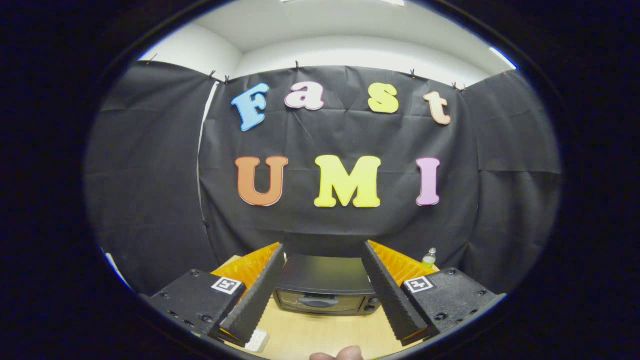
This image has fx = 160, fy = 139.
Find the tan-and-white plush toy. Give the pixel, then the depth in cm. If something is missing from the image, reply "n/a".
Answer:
n/a
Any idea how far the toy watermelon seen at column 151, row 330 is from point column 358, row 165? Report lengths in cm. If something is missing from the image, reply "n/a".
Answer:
n/a
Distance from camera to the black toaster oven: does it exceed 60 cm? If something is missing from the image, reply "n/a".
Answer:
no
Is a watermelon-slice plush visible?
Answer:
no
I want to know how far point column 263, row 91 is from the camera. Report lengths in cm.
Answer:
81.8
